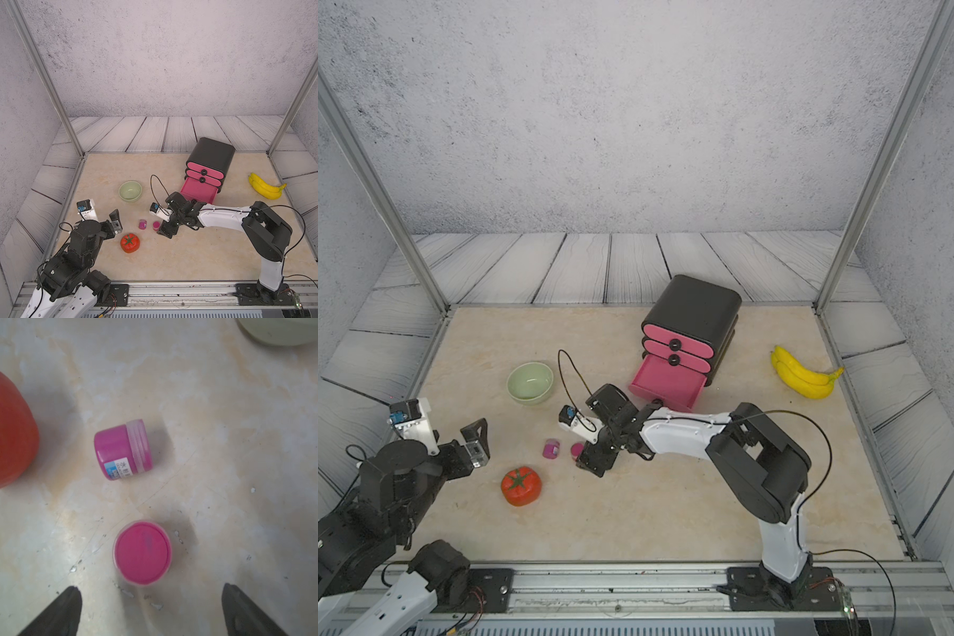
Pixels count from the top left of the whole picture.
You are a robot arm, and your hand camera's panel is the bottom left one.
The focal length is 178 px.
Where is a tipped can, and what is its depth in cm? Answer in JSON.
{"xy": [121, 450], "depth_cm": 11.2}
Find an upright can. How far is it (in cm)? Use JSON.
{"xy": [142, 551], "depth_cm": 9.6}
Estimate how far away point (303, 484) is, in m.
0.13
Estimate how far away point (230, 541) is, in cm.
12.5
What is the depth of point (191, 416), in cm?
14.5
